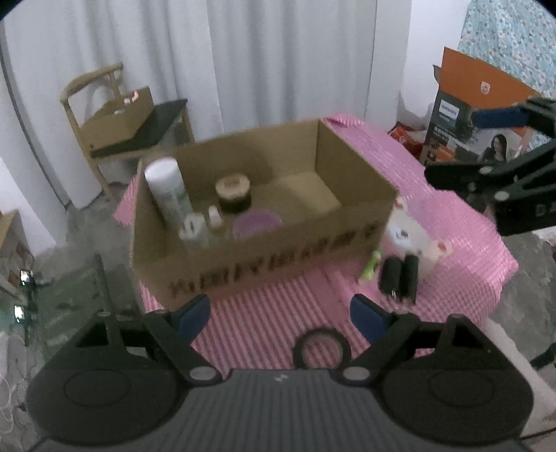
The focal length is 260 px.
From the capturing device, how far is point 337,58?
1203 millimetres

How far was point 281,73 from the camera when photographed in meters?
1.206

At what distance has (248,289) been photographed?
323 millimetres

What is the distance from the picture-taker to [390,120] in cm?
138.1

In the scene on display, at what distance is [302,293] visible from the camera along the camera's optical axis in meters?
0.328

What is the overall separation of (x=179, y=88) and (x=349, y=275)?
3.956 ft

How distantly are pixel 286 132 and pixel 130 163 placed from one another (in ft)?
3.857

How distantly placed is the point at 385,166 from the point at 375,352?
1.699 ft

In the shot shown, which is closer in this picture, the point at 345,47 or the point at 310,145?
the point at 310,145

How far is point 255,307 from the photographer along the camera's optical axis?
31.8 cm

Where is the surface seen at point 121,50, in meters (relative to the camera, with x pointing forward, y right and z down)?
(0.796, -0.729, -0.865)

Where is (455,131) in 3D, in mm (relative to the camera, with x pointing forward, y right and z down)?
(878, 777, -466)

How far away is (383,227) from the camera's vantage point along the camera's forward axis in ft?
1.078

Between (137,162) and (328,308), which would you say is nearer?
(328,308)

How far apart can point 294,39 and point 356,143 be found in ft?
3.135

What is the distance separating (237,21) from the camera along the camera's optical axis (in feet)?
3.039

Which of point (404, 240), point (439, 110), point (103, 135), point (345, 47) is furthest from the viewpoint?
point (345, 47)

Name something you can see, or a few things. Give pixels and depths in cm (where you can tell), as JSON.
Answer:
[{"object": "pink striped cloth", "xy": [278, 323], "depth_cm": 30.2}, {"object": "white plush toy", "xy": [410, 236], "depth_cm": 38.4}, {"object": "purple bowl", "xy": [257, 222], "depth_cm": 38.6}, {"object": "brown-lidded jar", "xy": [232, 191], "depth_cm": 39.7}, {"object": "open cardboard box", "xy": [263, 250], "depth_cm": 27.2}, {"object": "black ring", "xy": [321, 347]}]
